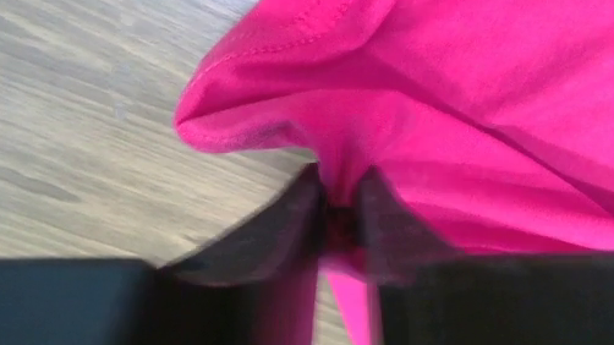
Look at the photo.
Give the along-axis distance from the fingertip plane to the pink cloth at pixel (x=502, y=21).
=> 0.038 meters
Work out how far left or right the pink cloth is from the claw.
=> Right: 0.051 meters
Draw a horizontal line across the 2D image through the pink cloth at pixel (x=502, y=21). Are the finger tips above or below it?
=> Below
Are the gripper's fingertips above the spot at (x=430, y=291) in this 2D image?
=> Yes
